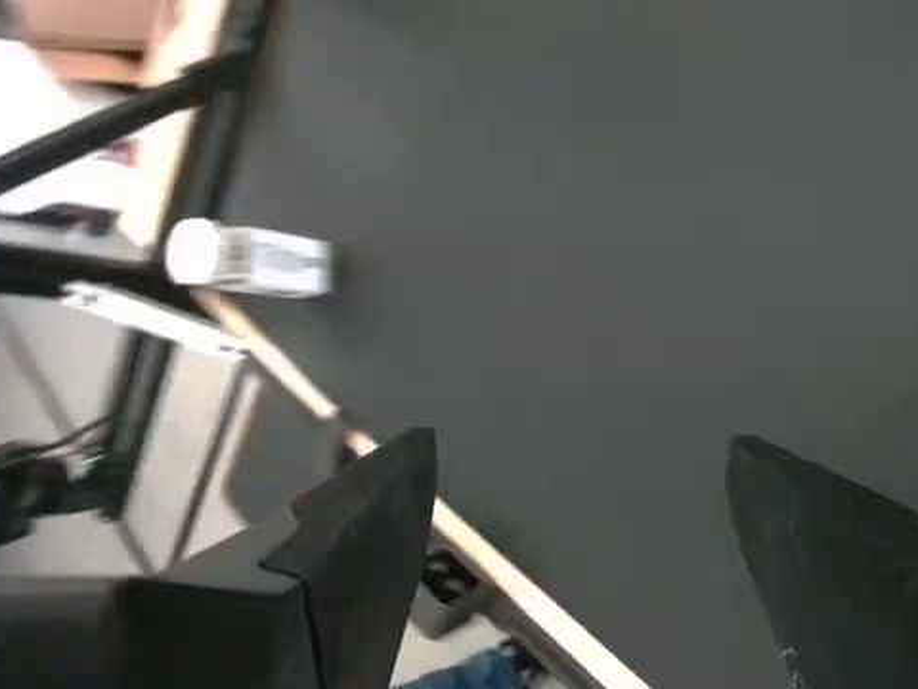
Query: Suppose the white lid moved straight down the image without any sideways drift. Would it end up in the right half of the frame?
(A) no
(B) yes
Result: A
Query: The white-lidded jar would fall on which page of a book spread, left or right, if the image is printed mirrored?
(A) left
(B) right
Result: B
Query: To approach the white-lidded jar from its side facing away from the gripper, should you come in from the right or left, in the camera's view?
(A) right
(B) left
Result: B
